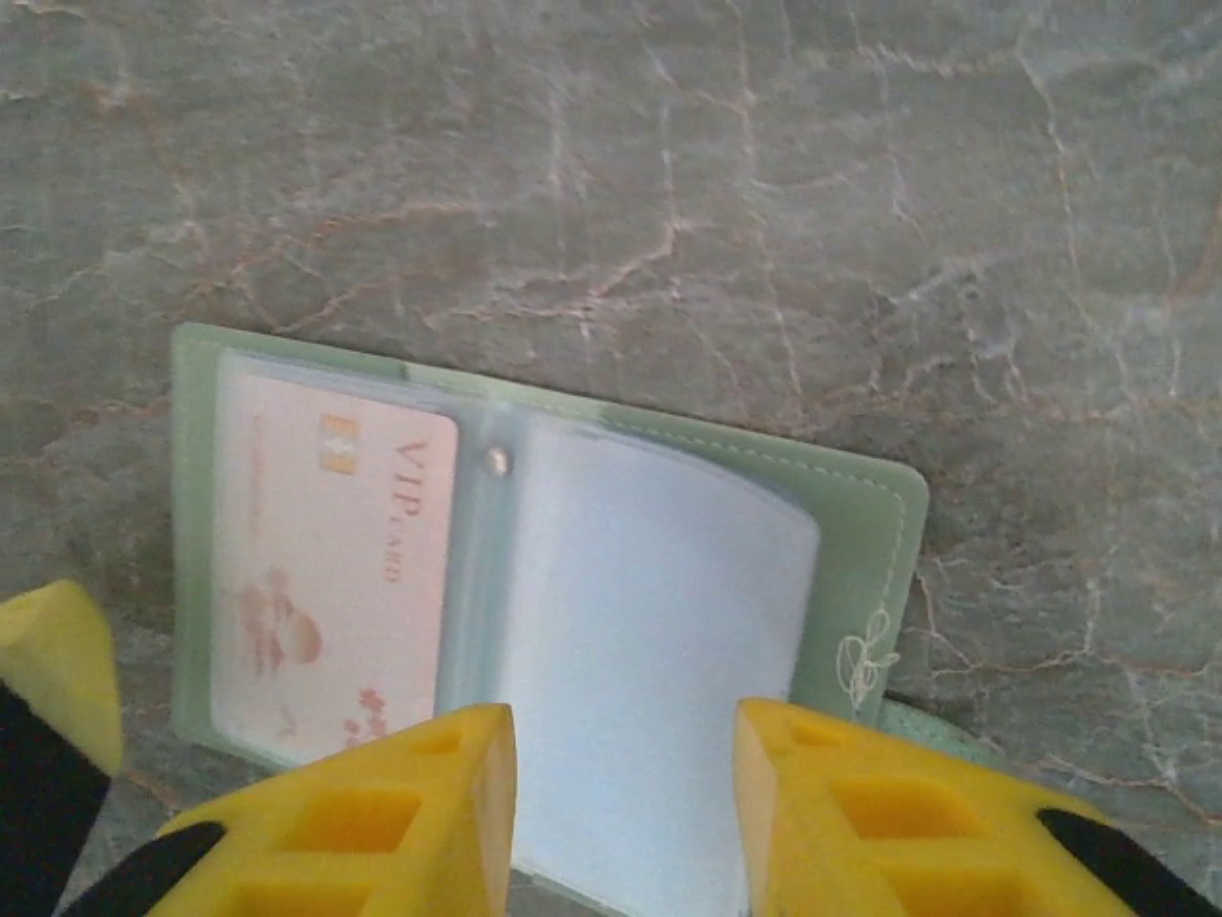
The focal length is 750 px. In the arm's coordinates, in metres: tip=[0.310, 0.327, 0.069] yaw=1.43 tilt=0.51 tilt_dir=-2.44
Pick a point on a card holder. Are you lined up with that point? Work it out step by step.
Card holder: pixel (860, 575)
Where the gripper would land: (719, 617)
Gap right in the picture ≈ 0.024 m
Gap up in the picture ≈ 0.009 m
Picture right, in the arm's axes = (cos(yaw), sin(yaw)) = (cos(1.43), sin(1.43)) = (0.140, 0.990)
Picture up, in the arm's axes = (-sin(yaw), cos(yaw)) = (-0.990, 0.140)
Move = gap right × picture right + gap up × picture up = 0.024 × (0.140, 0.990) + 0.009 × (-0.990, 0.140) = (-0.006, 0.025) m
Target = tip + move = (0.310, 0.327) + (-0.006, 0.025) = (0.304, 0.352) m
Distance to move = √((-0.006)² + 0.025²) = 0.026 m
Lined up (within 0.02 m)? 0.026 ≥ 0.02, so no
